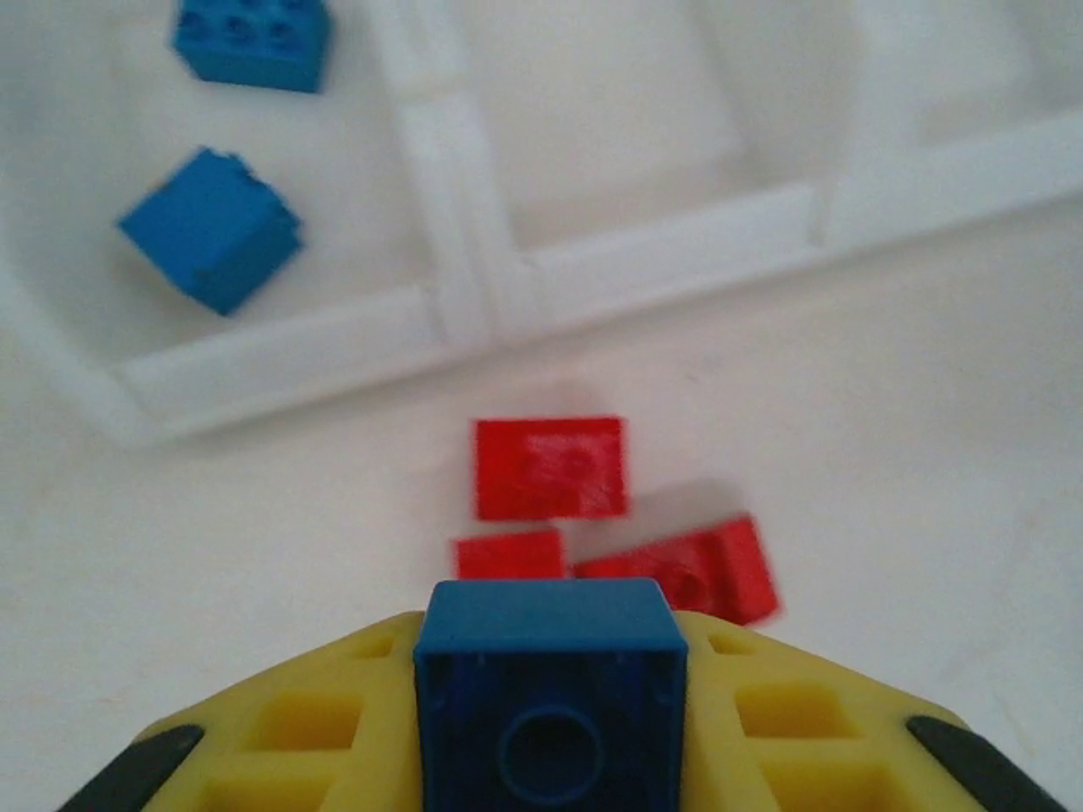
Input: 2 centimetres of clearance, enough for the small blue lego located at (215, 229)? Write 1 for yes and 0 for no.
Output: 0
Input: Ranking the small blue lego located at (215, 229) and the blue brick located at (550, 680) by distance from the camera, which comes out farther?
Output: the small blue lego
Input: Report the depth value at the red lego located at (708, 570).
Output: 21 centimetres
